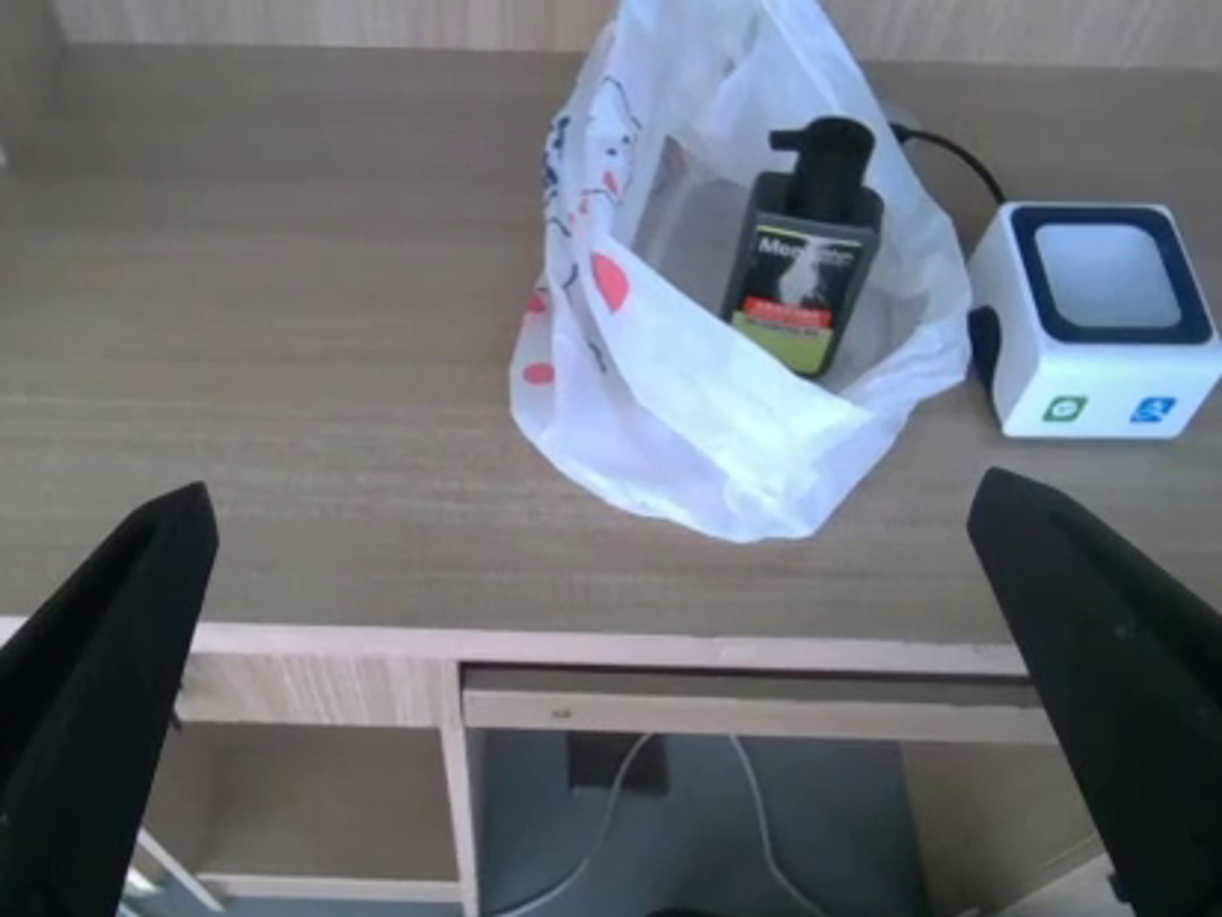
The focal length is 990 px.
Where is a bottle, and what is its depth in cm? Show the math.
Location: (805, 253)
Edges: (746, 218), (871, 265)
Size in the image = √((871 - 746)² + (265 - 218)²) = 134 px
Actual size ≈ 6.2 cm
Distance = focal length × actual size / size in the image = 990 × 6.2 / 134 = 45.8 cm
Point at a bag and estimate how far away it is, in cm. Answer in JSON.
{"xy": [692, 416], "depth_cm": 41.7}
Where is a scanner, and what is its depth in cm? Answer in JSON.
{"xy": [1092, 298], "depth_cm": 47.6}
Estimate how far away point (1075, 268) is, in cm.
48.3
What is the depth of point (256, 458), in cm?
48.0
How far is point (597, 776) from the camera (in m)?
1.118
